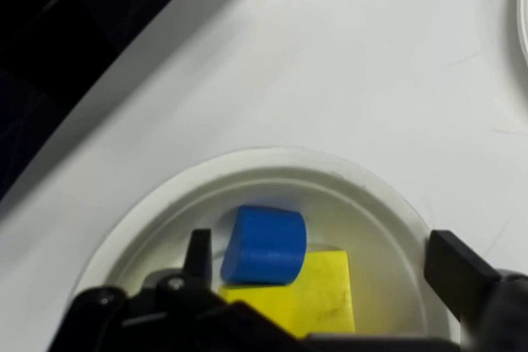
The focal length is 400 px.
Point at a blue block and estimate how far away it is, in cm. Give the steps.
Position in the image: (263, 259)
Edges: (229, 242), (304, 253)
Size in the image = √((304 - 229)² + (253 - 242)²) = 76 px
Physical size ≈ 3.4 cm
Distance = focal length × physical size / size in the image = 400 × 3.4 / 76 = 17.9 cm
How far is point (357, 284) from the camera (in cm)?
19.0
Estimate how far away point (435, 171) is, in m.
0.212
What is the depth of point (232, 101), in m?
0.202
